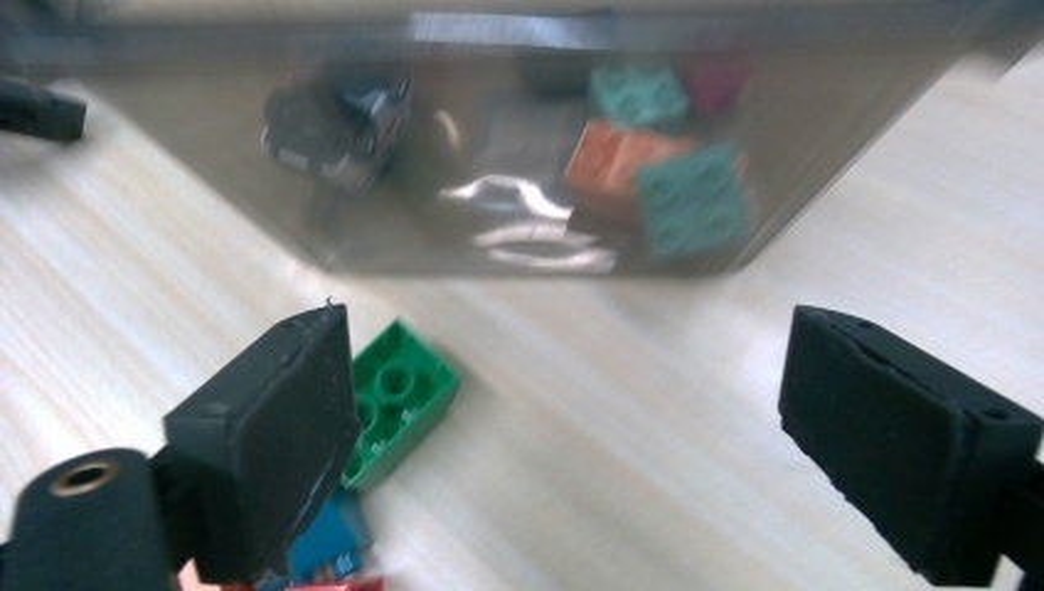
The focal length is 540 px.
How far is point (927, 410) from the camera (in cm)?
6.5
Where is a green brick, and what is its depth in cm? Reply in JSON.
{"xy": [397, 412], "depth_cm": 17.9}
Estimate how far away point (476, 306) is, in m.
0.21
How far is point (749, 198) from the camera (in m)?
0.15
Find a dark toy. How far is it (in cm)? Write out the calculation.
Position in the image: (333, 119)
Opposite edges: (267, 126), (398, 134)
Size in the image = sqrt((398 - 267)**2 + (134 - 126)**2) = 131 px
True size ~ 3.0 cm
Depth = focal length * true size / size in the image = 540 * 3.0 / 131 = 12.4 cm
